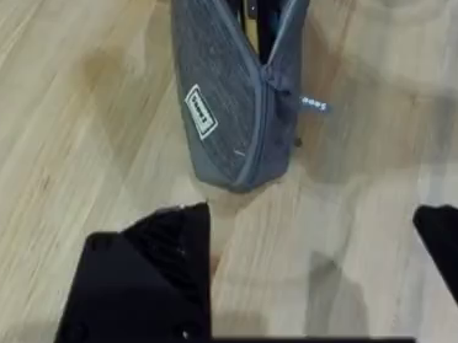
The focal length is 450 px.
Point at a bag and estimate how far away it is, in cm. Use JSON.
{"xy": [228, 91], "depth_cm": 30.7}
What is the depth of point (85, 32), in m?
0.40
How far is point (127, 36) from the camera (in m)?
0.40
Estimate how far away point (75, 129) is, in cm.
36.5
